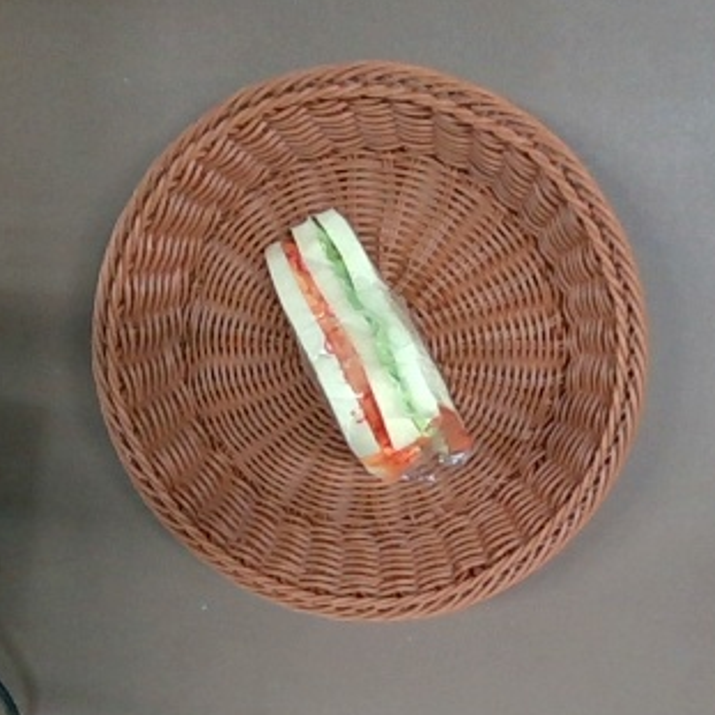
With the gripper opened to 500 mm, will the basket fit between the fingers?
yes

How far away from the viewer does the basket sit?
about 491 mm

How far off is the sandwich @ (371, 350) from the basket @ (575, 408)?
about 134 mm

